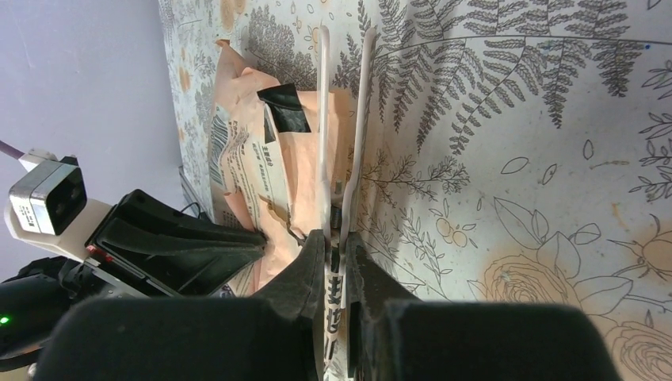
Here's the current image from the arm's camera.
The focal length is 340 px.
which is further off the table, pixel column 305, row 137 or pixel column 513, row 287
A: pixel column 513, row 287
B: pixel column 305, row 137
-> B: pixel column 305, row 137
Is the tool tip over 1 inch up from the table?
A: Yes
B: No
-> A: Yes
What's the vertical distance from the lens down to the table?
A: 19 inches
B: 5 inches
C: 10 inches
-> B: 5 inches
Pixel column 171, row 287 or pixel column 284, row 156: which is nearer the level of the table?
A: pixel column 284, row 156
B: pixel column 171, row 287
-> A: pixel column 284, row 156
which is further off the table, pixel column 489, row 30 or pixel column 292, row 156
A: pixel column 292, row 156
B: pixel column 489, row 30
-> A: pixel column 292, row 156
